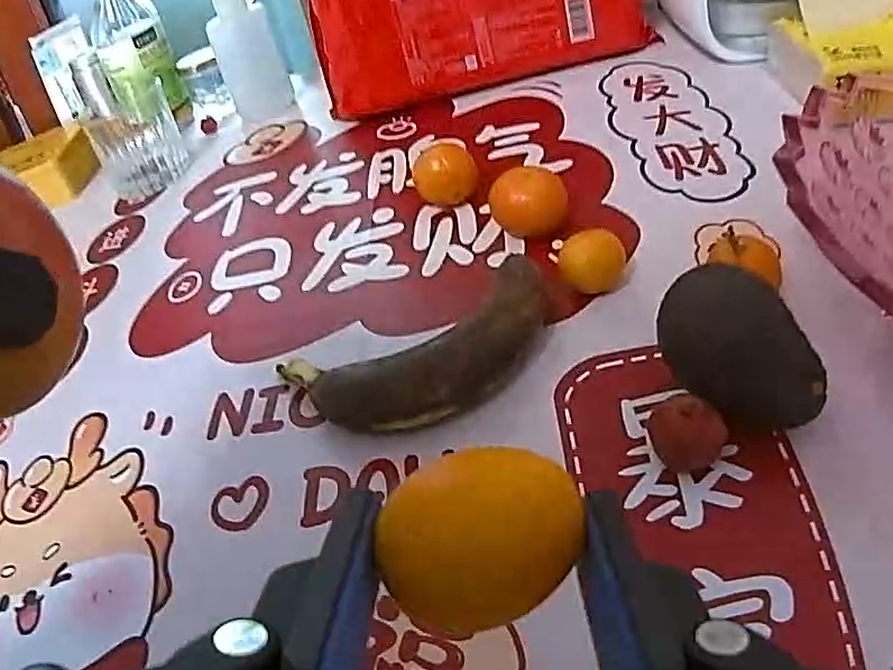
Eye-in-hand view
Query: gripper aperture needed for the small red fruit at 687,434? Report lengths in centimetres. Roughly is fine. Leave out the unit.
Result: 3
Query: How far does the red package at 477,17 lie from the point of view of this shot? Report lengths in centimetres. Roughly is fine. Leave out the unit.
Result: 52
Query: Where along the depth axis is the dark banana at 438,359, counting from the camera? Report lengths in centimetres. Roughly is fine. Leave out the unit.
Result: 30
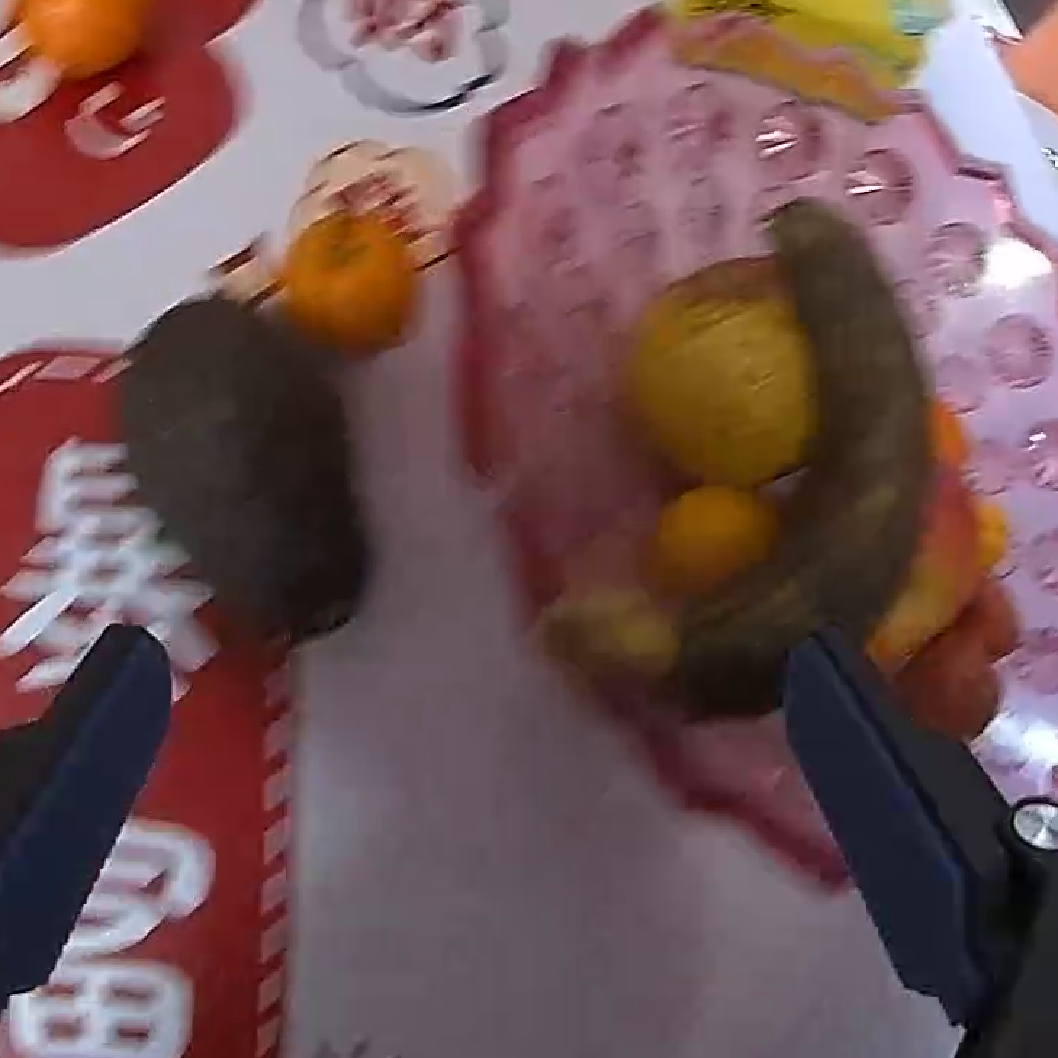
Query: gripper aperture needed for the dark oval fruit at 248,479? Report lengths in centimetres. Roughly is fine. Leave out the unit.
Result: 5
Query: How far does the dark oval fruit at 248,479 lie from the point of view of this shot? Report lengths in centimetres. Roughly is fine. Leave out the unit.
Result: 19
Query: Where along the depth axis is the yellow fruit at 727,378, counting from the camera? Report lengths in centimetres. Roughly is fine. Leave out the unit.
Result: 23
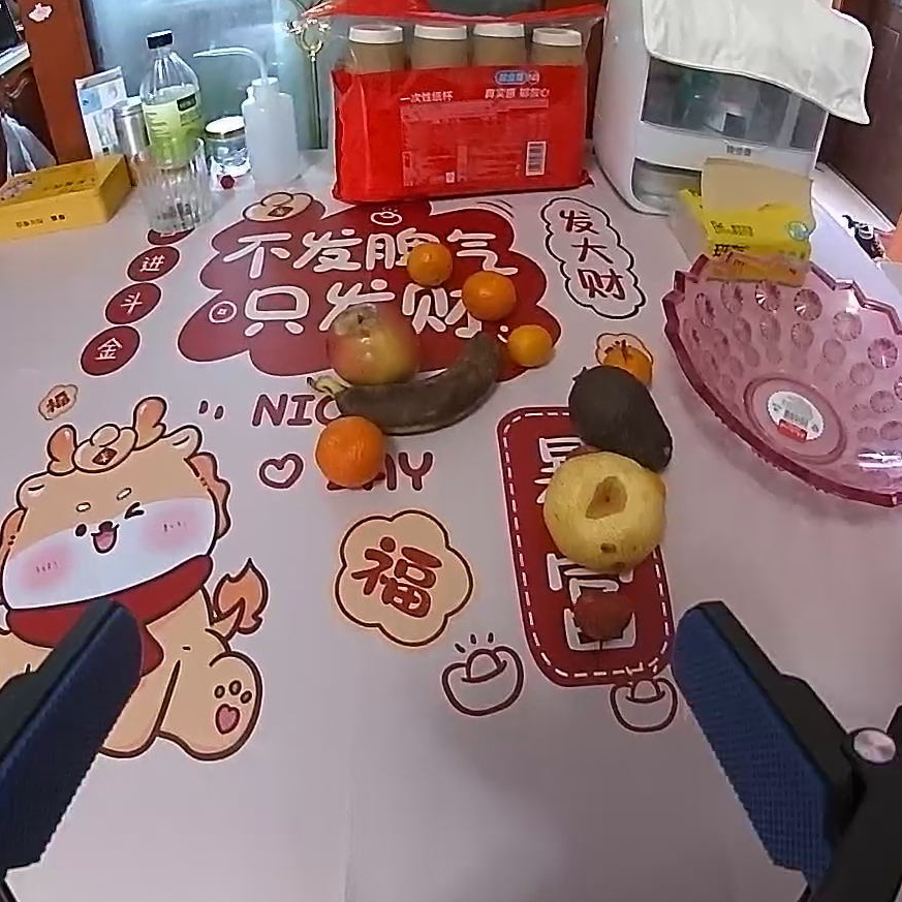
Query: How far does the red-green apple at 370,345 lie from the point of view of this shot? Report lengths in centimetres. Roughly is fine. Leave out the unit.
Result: 44
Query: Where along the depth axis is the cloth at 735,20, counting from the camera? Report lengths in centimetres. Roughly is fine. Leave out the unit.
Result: 47
